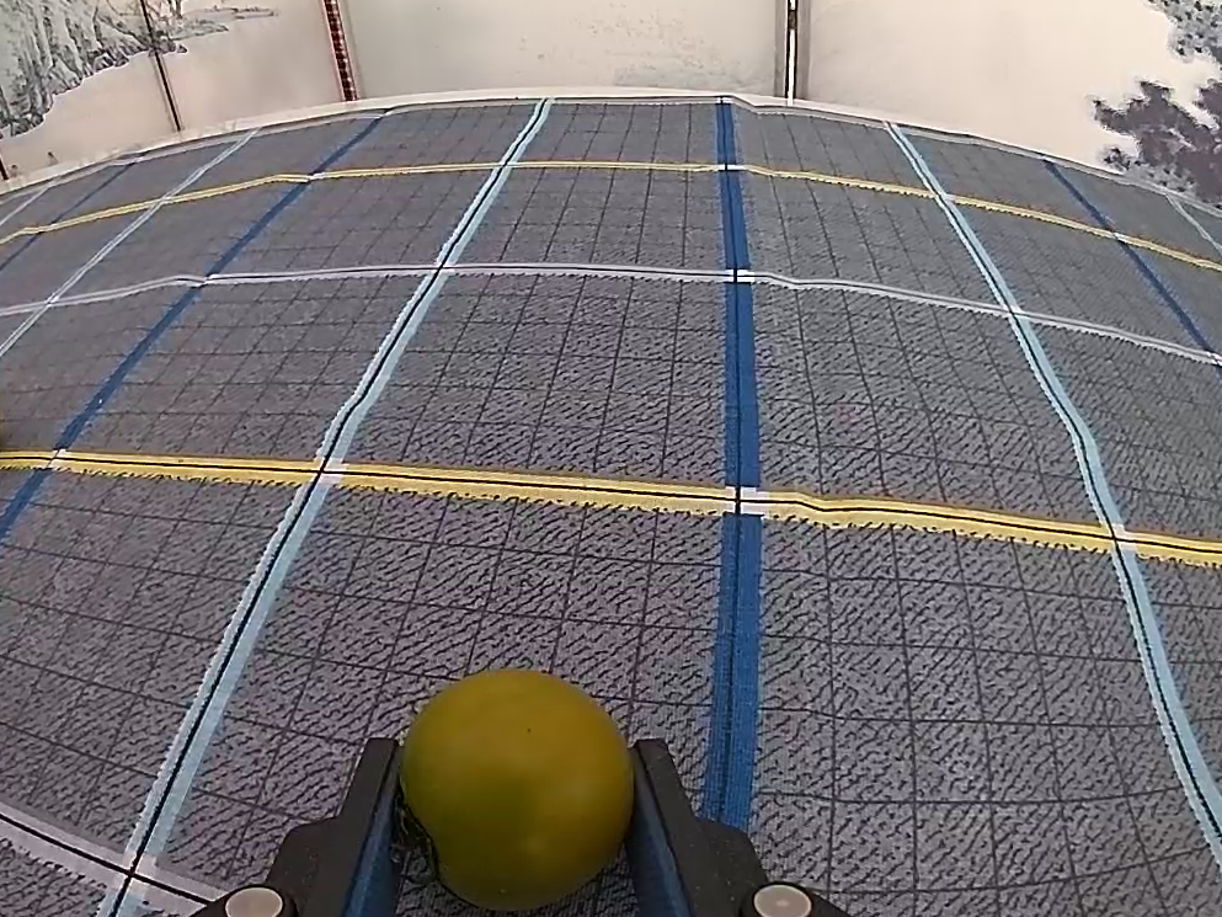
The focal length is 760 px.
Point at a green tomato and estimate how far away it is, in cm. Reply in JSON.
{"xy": [519, 785], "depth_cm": 10.1}
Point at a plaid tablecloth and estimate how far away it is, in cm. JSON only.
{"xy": [766, 348], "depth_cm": 21.1}
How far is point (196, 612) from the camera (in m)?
0.169
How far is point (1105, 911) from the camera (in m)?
0.098
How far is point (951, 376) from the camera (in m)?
0.198
